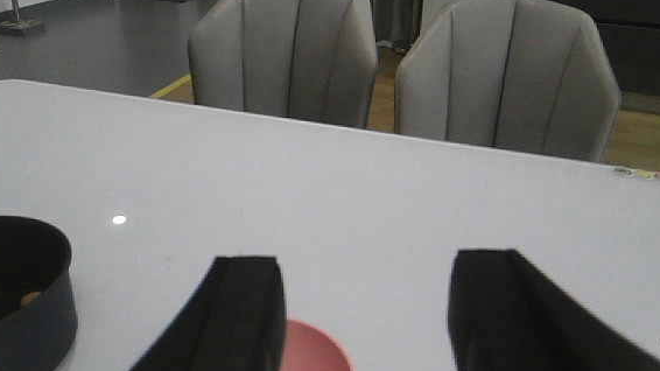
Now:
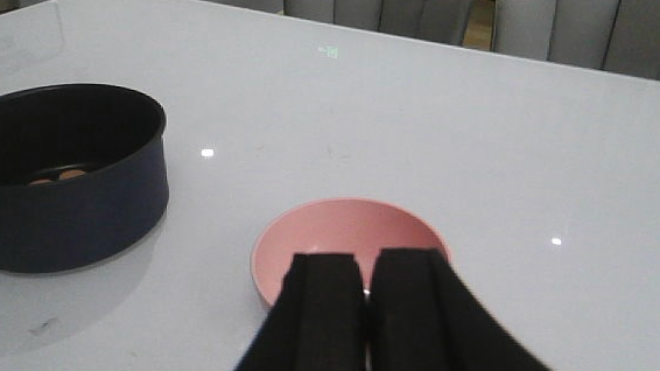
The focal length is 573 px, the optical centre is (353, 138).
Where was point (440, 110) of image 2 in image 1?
[345, 200]
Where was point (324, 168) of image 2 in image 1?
hidden
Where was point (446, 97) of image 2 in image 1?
[351, 186]
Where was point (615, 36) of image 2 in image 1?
[503, 104]
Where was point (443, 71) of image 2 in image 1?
[348, 157]
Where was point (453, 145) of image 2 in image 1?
[358, 238]
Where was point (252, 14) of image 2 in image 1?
[159, 104]
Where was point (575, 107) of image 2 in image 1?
[467, 188]
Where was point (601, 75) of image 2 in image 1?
[492, 152]
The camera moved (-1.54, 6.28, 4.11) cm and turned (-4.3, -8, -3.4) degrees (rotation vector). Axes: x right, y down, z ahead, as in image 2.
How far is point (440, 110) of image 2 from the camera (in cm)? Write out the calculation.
Match in image 1: (345, 200)
Lens distortion: small
Corrected for the turn = (345, 200) rotated by (4.3, 8, 3.4) degrees = (423, 159)
Parallax in y = 159 − 110 = 49 px
Pixels from centre = 159 − 138 = 21 px
Depth = (focal length × move down − pixels from centre × move ahead) / parallax = (573 × 6.28 − 21 × 4.11) / 49 = (3598.44 − 86.31) / 49 = 3512.13 / 49 = 71.7 cm
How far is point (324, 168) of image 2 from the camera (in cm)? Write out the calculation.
Match in image 1: hidden, so can't triangulate
Depth ≈ 58.8 cm
